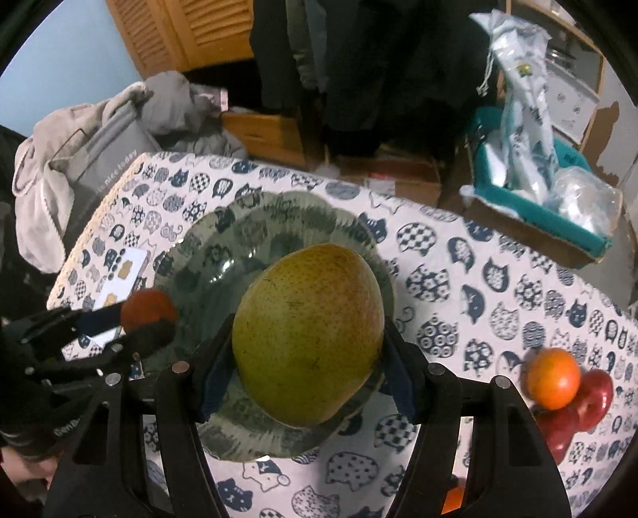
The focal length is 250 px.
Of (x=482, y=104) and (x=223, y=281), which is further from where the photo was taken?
(x=482, y=104)

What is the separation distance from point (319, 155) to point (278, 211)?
59.4 cm

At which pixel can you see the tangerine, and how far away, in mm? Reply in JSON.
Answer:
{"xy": [148, 309], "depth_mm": 137}

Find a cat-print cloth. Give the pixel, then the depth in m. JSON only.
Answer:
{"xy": [478, 287], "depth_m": 0.199}

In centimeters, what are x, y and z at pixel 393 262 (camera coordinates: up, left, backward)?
(-0.4, -8.1, -22.5)

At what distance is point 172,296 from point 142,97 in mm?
622

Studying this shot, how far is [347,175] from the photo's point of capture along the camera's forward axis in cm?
64.0

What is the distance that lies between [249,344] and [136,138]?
0.561 m

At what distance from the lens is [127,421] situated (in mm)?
47

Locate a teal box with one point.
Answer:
(558, 207)

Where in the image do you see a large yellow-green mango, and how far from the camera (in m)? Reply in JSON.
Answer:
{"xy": [307, 331], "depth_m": 0.076}

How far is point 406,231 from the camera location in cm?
23.5

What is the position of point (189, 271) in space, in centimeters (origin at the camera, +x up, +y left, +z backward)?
(-1.7, 14.7, -28.1)

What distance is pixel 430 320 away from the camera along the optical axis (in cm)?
18.5

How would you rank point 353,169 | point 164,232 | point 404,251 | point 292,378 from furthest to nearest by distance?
point 353,169 > point 164,232 > point 404,251 > point 292,378

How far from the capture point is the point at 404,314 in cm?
19.5

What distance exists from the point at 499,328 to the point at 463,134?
1.363ft

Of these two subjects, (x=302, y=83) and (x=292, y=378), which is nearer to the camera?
(x=292, y=378)

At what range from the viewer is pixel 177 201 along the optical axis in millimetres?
334

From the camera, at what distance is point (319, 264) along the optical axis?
0.295ft

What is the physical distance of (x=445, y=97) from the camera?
33.8 centimetres
